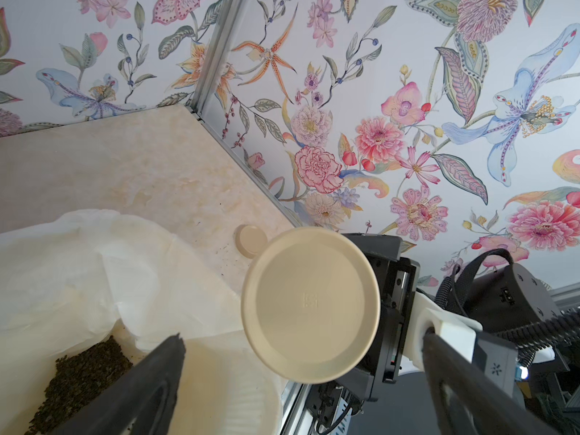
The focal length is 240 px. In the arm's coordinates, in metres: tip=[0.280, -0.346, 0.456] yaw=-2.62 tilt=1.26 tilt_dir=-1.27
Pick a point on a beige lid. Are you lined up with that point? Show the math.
Beige lid: pixel (311, 299)
Spot straight below the gripper: (140, 416)
Gap right in the picture ≈ 0.018 m
Gap up in the picture ≈ 0.030 m
Picture right, in the arm's axes = (cos(yaw), sin(yaw)) = (cos(-2.62), sin(-2.62)) = (-0.867, -0.498)
Picture up, in the arm's axes = (-sin(yaw), cos(yaw)) = (0.498, -0.867)
Move = gap right × picture right + gap up × picture up = 0.018 × (-0.867, -0.498) + 0.030 × (0.498, -0.867) = (-0.001, -0.035) m
Goal = tip + move = (0.280, -0.346) + (-0.001, -0.035) = (0.279, -0.381) m
Length of the move = √((-0.001)² + (-0.035)²) = 0.035 m
Lined up (within 0.02 m)? 0.035 ≥ 0.02, so no
